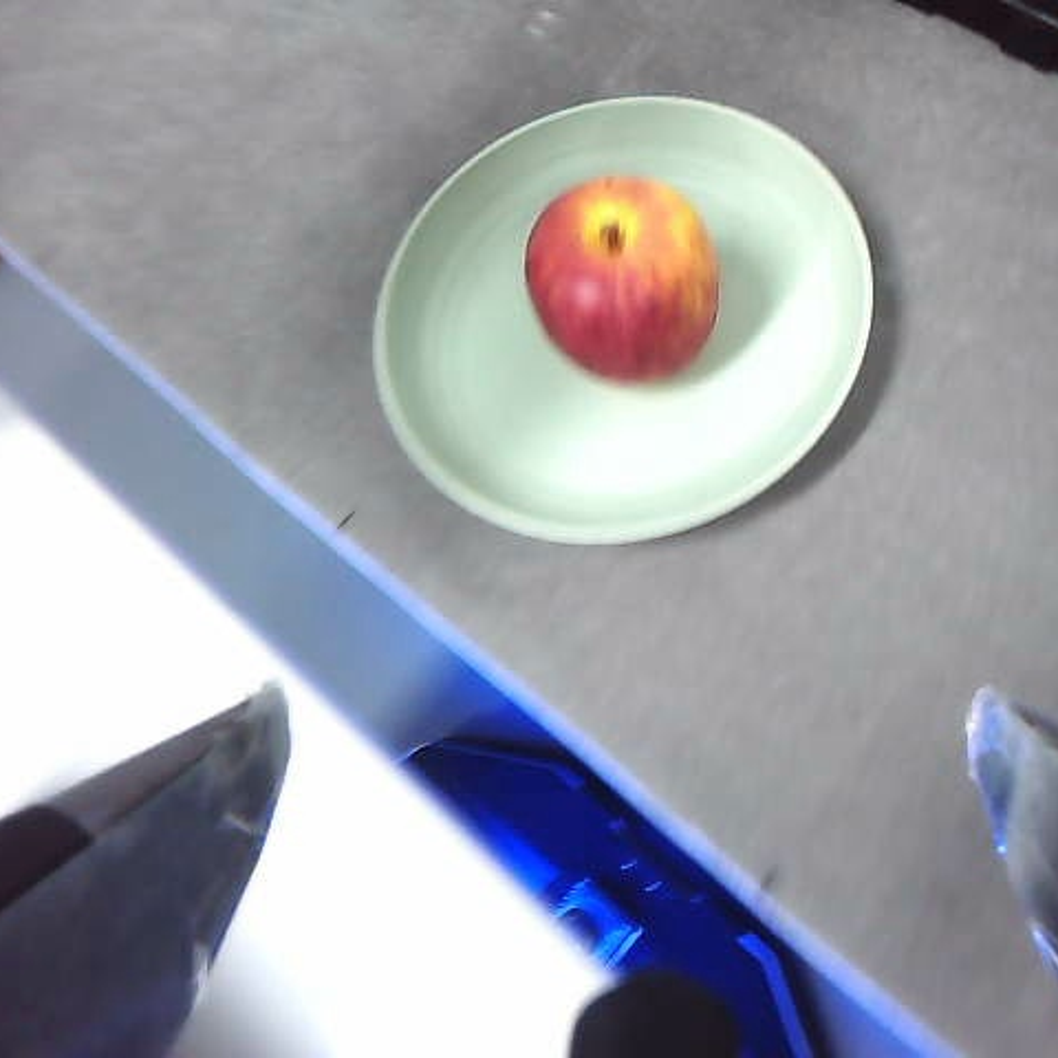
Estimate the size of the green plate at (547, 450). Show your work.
Actual span ≈ 19.9 cm
Edge pixels: (378, 319), (869, 319)
Span in pixels = 869 − 378 = 491 px
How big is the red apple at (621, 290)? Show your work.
Actual span ≈ 7.2 cm
Edge pixels: (621, 177), (621, 378)
Span in pixels = 378 − 177 = 201 px
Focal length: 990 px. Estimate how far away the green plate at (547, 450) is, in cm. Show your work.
Depth = focal length × actual span / span in pixels = 990 × 19.9 / 491 = 40.1 cm
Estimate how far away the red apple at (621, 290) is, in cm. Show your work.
Depth = focal length × actual span / span in pixels = 990 × 7.2 / 201 = 35.5 cm
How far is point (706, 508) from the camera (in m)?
0.369
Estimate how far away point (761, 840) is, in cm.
34.3
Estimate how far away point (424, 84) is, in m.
0.478
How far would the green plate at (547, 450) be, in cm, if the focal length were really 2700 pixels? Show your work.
Depth = focal length × actual span / span in pixels = 2700 × 19.9 / 491 = 109.4 cm
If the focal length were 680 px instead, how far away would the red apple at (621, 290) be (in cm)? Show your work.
Depth = focal length × actual span / span in pixels = 680 × 7.2 / 201 = 24.4 cm
